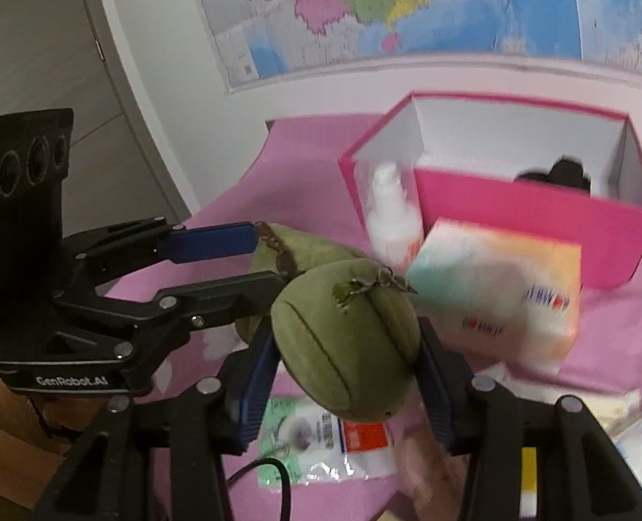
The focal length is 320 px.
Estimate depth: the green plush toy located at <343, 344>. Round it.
About 9 centimeters
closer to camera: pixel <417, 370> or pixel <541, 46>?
Pixel <417, 370>
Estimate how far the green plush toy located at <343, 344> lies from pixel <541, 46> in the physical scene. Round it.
About 40 centimeters
